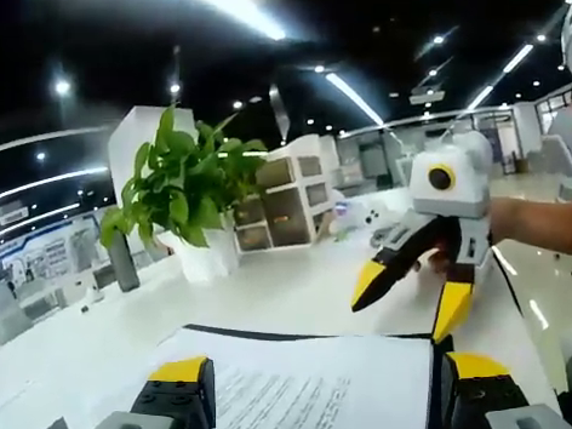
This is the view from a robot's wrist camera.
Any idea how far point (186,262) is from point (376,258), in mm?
About 430 mm
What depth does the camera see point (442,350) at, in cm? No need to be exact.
About 14 cm
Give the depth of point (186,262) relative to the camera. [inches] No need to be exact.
About 20 in
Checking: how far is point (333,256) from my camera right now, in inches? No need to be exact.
About 18 in
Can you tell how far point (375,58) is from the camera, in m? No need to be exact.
About 3.33 m
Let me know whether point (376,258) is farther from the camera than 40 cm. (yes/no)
No
